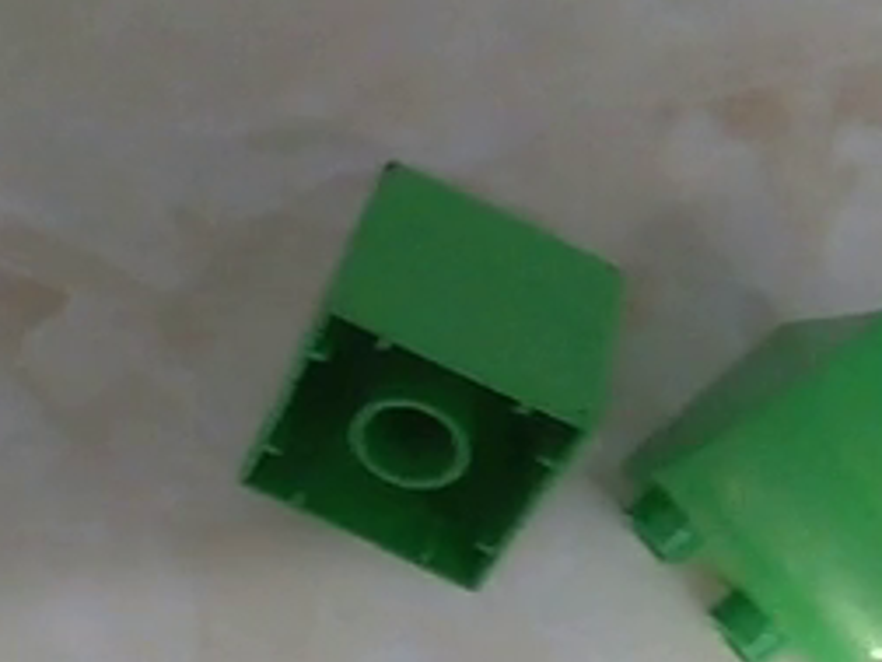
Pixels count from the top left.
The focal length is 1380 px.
How wide is the green brick at x=446, y=383 where the fingers would close on it?
Answer: about 3.0 centimetres
